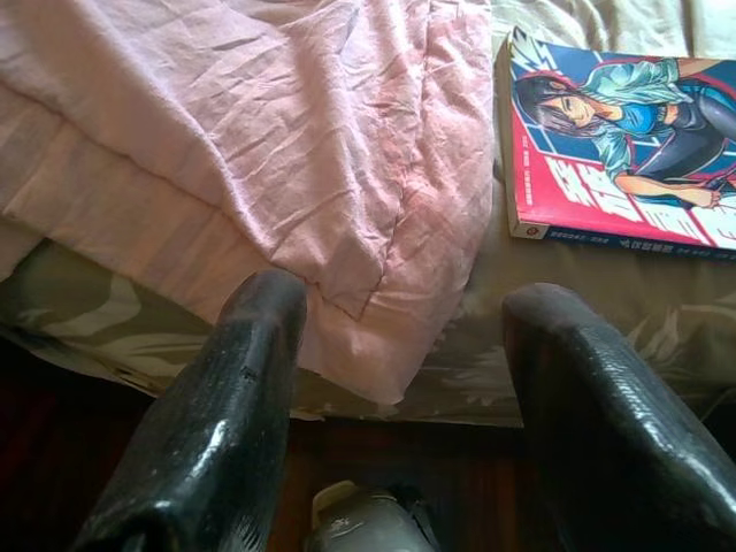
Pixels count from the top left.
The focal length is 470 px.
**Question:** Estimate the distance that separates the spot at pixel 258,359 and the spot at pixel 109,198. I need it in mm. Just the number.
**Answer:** 199

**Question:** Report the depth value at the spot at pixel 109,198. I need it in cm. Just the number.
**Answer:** 22.4

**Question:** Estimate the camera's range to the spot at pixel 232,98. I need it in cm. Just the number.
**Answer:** 24.1

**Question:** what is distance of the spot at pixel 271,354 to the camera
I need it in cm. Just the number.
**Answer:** 7.0

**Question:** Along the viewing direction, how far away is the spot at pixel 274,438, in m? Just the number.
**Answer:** 0.072

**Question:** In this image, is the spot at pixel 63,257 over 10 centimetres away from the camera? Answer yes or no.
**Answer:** yes

